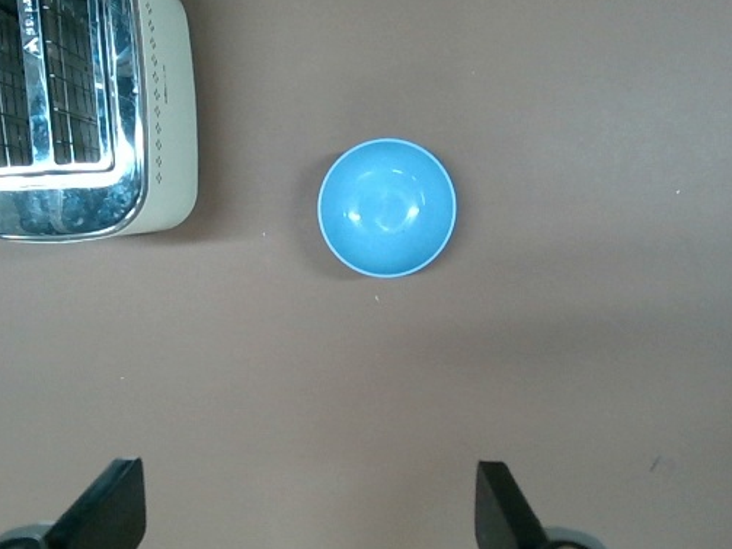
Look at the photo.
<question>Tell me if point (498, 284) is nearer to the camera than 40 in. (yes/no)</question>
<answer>yes</answer>
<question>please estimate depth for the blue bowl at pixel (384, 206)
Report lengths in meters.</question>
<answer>0.596 m</answer>
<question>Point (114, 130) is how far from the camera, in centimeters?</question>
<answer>43.5 cm</answer>
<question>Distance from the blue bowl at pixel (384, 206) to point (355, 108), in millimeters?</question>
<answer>108 mm</answer>
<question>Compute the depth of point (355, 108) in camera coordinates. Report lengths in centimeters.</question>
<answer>60.0 cm</answer>
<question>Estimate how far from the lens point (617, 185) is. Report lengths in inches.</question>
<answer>24.3 in</answer>
